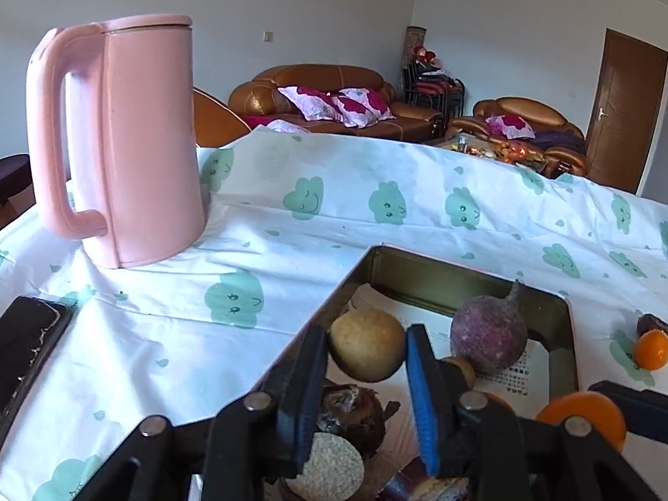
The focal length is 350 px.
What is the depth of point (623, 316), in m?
0.28
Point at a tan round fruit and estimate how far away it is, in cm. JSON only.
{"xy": [368, 345], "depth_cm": 10.8}
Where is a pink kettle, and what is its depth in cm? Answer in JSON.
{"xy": [136, 142], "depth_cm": 23.0}
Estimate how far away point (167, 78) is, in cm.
23.0
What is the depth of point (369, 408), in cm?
15.8
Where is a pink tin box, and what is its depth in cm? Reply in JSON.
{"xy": [467, 272], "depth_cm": 23.8}
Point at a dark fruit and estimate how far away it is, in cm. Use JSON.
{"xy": [353, 419], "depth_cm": 15.0}
